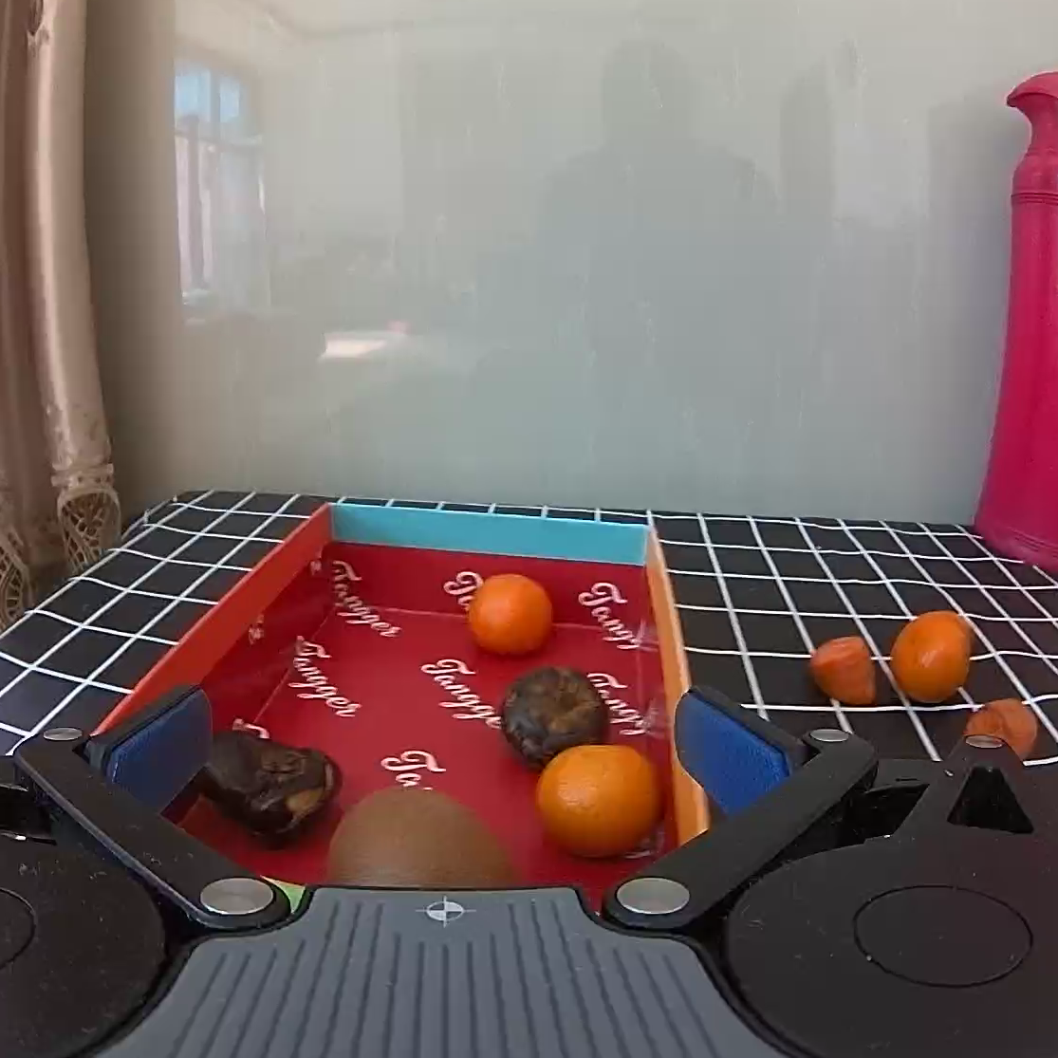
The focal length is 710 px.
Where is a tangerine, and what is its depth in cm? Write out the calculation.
Location: (510, 613)
Edge pixels: (466, 615), (553, 615)
Apparent size = 553 - 466 = 87 px
Real size: about 3.9 cm
Distance from the camera = focal length * real size / apparent size = 710 * 3.9 / 87 = 31.8 cm
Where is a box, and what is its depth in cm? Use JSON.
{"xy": [665, 616], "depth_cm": 25.1}
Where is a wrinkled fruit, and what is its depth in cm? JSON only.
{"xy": [553, 715], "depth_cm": 23.9}
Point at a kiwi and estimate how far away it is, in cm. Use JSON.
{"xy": [420, 841], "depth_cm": 16.2}
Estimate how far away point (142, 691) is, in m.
0.195
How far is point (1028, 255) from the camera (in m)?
0.352
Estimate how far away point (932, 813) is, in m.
0.065
